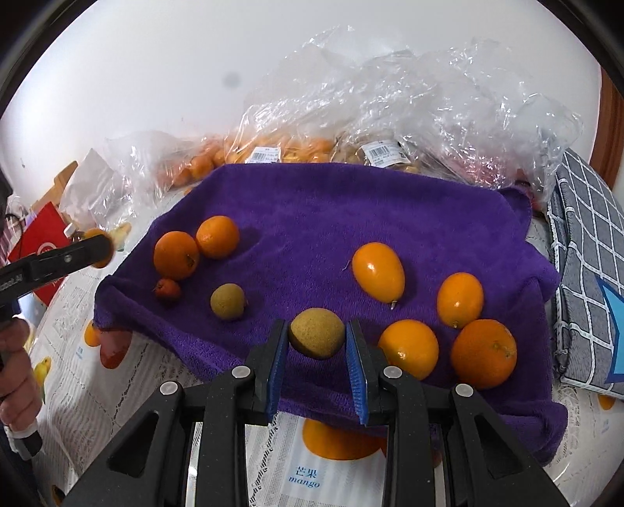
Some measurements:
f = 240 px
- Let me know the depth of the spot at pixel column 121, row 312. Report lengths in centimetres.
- Around 15.2 cm.
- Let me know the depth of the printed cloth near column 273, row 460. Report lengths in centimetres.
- Around 9.9 cm.
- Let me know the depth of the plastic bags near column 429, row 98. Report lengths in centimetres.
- Around 21.7 cm.
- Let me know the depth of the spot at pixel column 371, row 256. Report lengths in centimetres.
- Around 14.9 cm.
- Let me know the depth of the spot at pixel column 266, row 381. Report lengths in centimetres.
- Around 7.4 cm.
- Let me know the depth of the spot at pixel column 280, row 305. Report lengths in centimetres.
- Around 16.4 cm.
